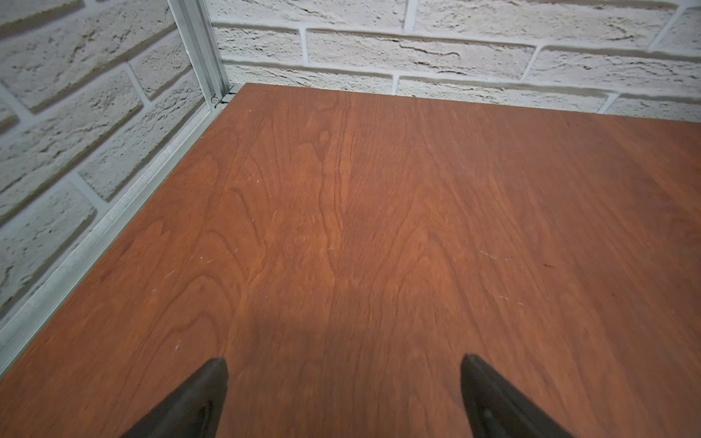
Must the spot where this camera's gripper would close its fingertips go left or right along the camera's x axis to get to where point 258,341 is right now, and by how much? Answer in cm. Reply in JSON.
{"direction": "left", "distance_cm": 5.9}

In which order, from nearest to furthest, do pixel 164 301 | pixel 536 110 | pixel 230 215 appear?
pixel 164 301, pixel 230 215, pixel 536 110

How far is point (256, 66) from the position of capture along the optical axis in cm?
39.9

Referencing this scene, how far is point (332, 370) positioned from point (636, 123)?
0.50 meters

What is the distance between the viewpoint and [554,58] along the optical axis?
338 millimetres

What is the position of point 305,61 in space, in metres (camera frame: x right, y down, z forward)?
(-0.062, -0.240, 0.384)

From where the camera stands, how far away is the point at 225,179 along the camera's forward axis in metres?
0.26

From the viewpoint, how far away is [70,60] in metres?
0.22

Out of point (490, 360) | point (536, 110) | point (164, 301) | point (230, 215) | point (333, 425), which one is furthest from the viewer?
point (536, 110)

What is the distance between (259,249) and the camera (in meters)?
0.21

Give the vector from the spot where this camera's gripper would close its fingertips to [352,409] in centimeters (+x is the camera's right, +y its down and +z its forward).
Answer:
(0.4, 5.0, 4.8)

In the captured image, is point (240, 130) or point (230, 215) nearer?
point (230, 215)

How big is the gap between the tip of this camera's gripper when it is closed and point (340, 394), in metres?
0.07

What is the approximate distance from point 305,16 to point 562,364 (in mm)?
448

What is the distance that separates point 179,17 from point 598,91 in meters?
0.59

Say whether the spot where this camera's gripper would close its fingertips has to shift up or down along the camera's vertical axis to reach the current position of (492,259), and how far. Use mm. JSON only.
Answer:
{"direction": "up", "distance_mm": 23}

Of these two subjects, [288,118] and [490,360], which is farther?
[288,118]

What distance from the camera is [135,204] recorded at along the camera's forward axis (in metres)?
0.27

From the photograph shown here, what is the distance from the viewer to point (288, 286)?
0.19m

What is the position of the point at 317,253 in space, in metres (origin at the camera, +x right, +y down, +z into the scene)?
(-0.024, 0.022, 0.207)

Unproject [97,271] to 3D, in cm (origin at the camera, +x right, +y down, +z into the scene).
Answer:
(-19.7, 3.4, 19.5)

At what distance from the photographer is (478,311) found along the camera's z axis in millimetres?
180

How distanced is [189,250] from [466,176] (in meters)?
0.28

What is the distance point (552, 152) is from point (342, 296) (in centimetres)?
31.3

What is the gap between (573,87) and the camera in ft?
1.18

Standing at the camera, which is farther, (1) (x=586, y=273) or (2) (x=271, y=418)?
(1) (x=586, y=273)

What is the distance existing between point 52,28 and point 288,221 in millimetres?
240
